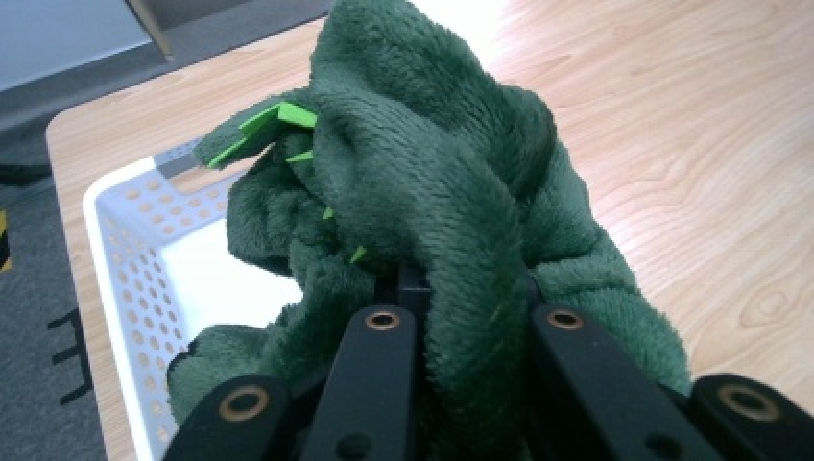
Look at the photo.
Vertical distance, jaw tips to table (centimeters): 18.8
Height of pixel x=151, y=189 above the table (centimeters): 5.9
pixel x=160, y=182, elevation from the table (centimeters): 6.2
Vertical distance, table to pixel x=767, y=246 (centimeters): 0.0
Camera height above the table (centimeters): 29.1
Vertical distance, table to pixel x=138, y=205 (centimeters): 5.1
